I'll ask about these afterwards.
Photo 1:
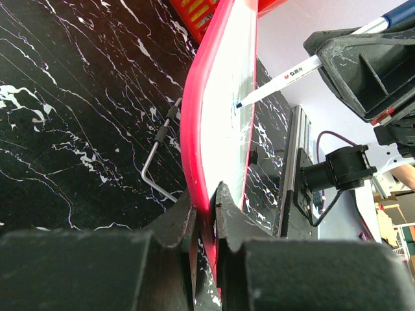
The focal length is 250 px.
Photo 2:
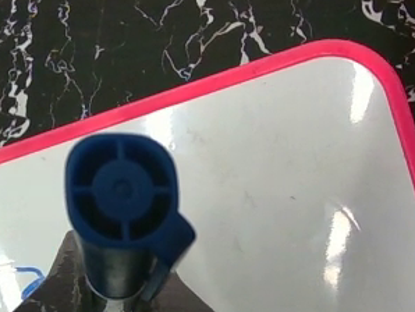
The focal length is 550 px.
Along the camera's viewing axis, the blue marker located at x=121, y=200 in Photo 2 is 5.8 cm out.
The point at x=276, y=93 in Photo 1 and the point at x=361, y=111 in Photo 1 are 51.9 cm apart.
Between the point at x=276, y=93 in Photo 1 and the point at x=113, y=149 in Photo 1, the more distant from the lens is the point at x=276, y=93 in Photo 1.
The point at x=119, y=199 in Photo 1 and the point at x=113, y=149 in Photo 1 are 5.3 cm apart.
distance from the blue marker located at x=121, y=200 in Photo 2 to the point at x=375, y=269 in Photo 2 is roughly 16.6 cm
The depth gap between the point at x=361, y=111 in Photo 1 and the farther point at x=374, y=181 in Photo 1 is 122.1 cm.
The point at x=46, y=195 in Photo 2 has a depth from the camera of 20.7 cm.
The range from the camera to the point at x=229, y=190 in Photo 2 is 20.7 cm.
